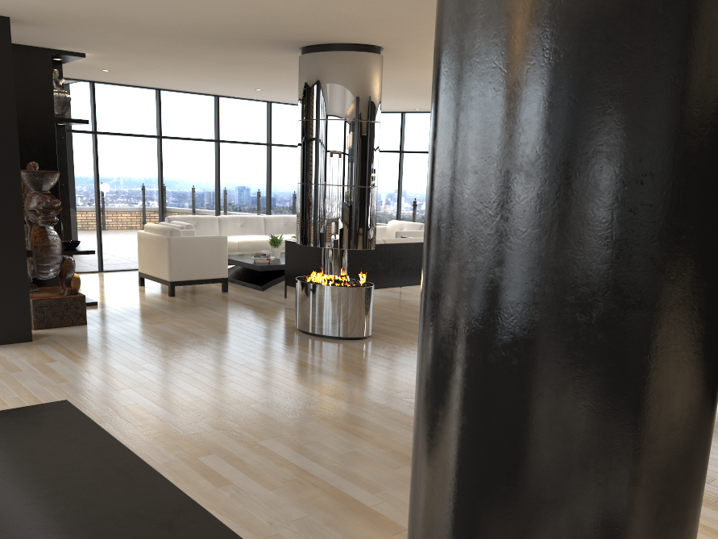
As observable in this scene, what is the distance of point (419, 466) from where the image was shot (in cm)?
210

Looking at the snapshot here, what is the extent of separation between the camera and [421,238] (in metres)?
9.59

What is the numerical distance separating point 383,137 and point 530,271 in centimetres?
1201

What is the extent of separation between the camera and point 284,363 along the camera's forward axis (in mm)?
6023

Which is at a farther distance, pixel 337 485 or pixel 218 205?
pixel 218 205

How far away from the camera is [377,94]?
22.1 feet

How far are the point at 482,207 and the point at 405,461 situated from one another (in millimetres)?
2474

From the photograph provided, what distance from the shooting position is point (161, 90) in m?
11.2

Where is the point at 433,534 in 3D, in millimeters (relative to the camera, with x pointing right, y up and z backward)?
(221, -791, -2057)

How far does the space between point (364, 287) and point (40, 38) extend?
3888 mm

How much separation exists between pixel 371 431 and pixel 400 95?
7.14 m

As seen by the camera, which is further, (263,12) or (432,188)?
(263,12)

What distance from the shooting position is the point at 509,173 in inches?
71.8

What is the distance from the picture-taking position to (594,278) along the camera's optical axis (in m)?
1.79

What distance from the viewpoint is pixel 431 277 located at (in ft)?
6.64

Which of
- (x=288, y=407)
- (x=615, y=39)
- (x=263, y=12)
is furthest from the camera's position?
(x=263, y=12)

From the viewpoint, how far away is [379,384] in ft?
18.0

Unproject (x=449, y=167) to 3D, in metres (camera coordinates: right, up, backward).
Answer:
(0.24, 0.27, -1.94)

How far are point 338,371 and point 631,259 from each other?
4.23 metres

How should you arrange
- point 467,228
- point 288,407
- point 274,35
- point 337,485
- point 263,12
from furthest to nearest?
point 274,35 → point 263,12 → point 288,407 → point 337,485 → point 467,228

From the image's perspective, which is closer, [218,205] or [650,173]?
[650,173]

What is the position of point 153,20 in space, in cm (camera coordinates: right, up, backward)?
(-165, 199, -600)

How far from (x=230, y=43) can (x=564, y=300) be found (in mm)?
5818
